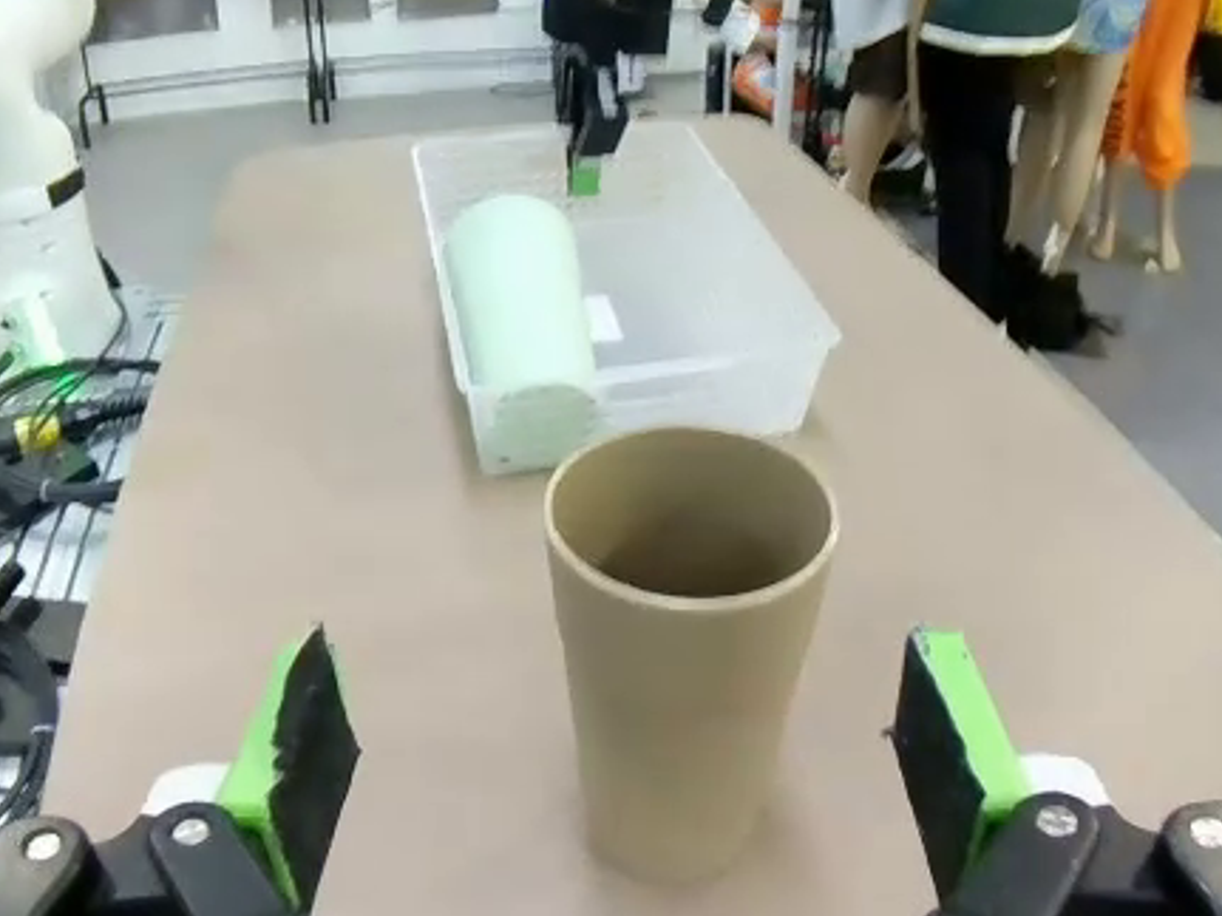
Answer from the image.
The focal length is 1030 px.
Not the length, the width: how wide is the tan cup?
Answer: 7.0 centimeters.
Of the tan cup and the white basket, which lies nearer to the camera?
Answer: The tan cup.
